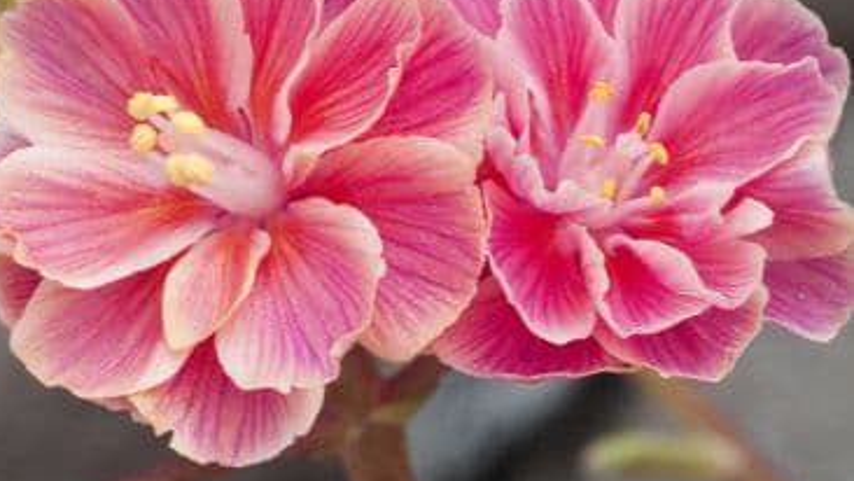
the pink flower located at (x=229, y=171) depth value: 9 in
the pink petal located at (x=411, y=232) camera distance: 9 in
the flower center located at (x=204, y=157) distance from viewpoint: 9 in
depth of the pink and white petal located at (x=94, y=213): 9 in
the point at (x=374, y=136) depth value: 9 in
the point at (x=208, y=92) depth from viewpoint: 9 in
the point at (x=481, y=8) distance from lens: 9 in
